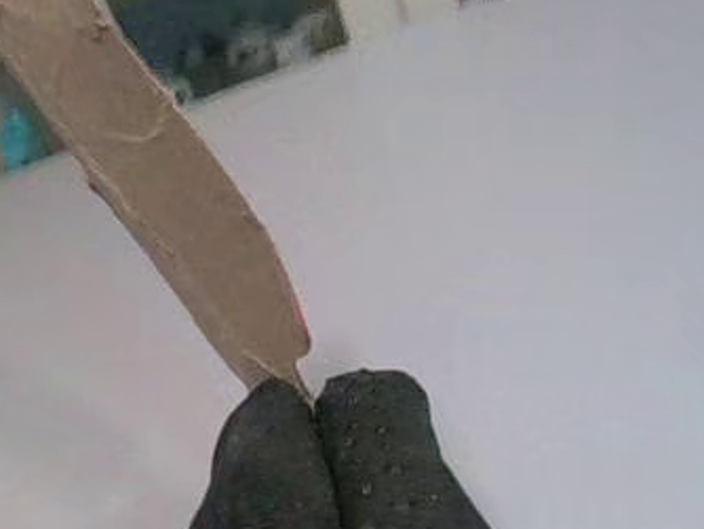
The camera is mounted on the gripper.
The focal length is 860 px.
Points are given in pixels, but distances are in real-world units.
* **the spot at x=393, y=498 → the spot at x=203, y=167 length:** 2.0 in
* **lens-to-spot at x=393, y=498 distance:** 2.8 in
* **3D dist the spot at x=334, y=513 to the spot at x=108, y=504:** 7.1 in
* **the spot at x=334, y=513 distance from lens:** 2.8 in
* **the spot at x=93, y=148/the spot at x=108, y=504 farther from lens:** the spot at x=108, y=504
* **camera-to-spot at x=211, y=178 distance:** 4.2 in
